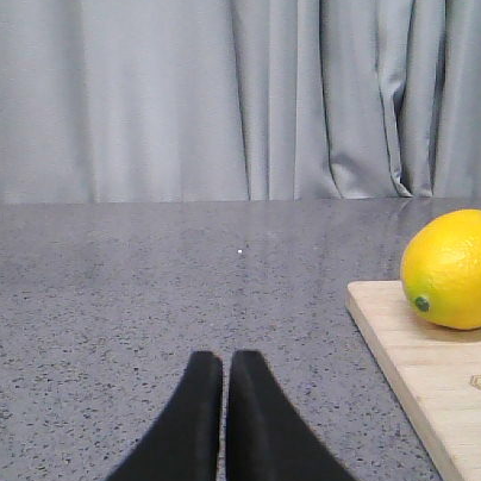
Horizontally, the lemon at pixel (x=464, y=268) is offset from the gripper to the right.
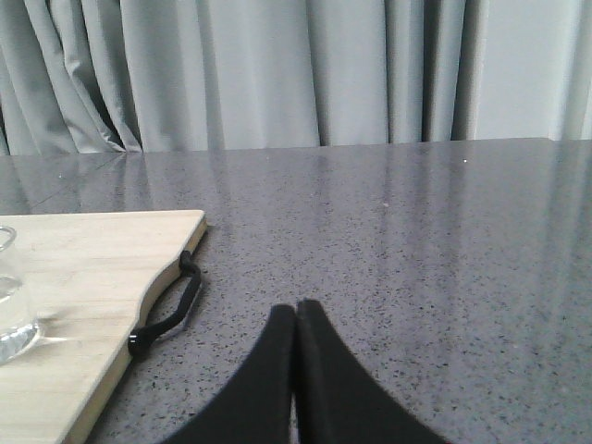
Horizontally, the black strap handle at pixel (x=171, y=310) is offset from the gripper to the left.
